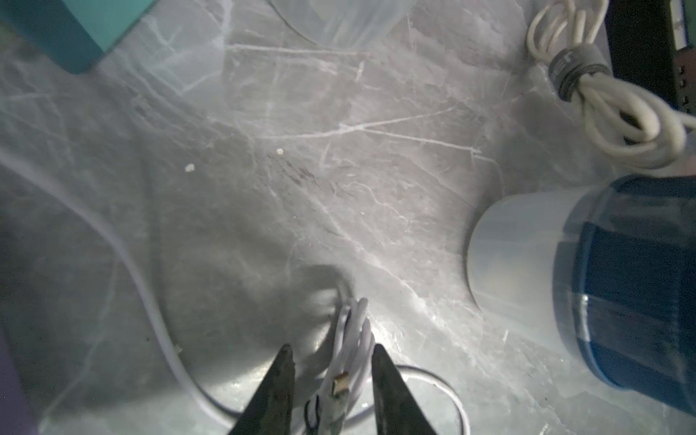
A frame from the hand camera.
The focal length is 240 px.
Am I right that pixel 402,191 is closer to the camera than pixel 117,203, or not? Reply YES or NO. NO
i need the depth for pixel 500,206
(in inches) 5.8 inches
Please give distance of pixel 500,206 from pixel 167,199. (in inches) 6.9 inches
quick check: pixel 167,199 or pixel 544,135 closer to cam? pixel 167,199
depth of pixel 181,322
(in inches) 4.1 inches
